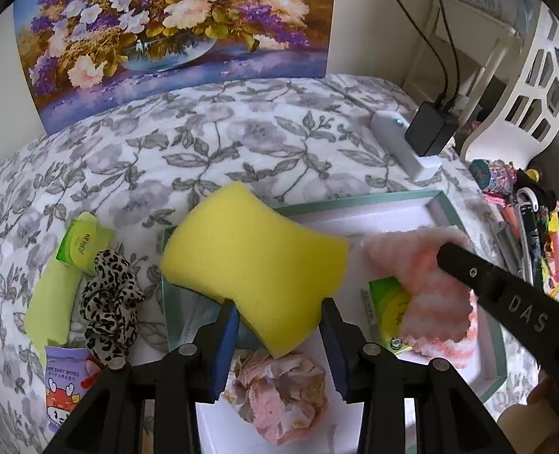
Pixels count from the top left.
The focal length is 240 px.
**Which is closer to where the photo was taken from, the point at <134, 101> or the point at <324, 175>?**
point at <324, 175>

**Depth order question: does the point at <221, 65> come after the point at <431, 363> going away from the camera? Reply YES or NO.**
YES

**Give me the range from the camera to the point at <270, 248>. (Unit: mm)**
129

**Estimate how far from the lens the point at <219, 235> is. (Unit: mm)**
125

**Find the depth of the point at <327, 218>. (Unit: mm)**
225

